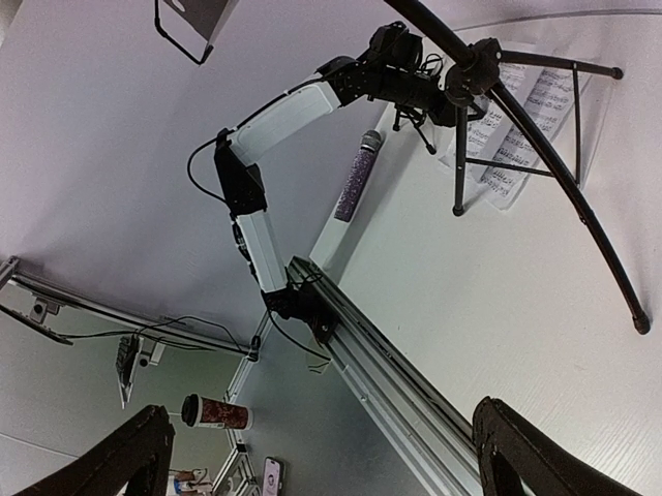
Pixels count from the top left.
Q1. does the point at (443, 18) exceed 0.44 m in distance from the camera
(yes/no)
A1. yes

Q2. the point at (614, 151) or the point at (307, 333) nearer to camera
A2. the point at (614, 151)

Q3. How much further from the lens than the point at (491, 225) is the point at (203, 358)?
A3. 0.662 m

Q4. I'd like the distance from the camera to the point at (108, 391).
A4. 1.181 m

Q5. Give the depth of the point at (129, 299) relative to the camera.
A5. 0.818 m

Q6. How long would a straight line from the point at (614, 151) to the point at (203, 358) be?
A6. 1.266 m

